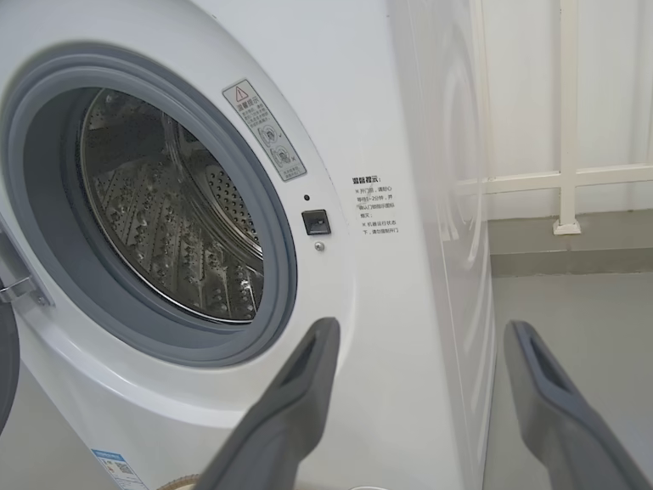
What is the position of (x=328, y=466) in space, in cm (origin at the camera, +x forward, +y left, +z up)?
(48.7, -0.1, -25.9)

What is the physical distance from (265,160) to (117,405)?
16.70 inches

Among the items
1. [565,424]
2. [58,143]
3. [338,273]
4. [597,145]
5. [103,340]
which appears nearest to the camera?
[565,424]

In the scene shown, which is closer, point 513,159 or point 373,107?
point 373,107

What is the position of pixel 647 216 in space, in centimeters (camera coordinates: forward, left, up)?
(101.0, -87.2, 8.0)

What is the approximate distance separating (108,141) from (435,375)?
19.71 inches

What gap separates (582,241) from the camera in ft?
3.22

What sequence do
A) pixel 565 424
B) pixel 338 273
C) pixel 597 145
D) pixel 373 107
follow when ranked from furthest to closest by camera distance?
pixel 597 145
pixel 338 273
pixel 373 107
pixel 565 424

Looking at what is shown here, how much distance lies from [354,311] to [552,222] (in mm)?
937

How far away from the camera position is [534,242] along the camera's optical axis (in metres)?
1.03

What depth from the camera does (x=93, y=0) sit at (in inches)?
13.76

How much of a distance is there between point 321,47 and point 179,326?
39.1 cm

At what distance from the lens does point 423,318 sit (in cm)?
34.3

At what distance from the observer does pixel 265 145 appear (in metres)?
0.35

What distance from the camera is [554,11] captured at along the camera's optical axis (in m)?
0.88

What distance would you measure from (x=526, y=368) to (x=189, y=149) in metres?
0.75

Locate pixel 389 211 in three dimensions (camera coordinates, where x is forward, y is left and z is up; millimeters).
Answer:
(313, -47, 24)

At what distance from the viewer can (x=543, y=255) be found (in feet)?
3.23

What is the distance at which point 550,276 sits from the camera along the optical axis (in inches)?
39.94

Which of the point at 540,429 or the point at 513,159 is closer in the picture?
the point at 540,429

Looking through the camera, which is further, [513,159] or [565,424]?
[513,159]

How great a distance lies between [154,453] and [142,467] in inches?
2.32

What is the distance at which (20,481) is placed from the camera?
2.827 feet
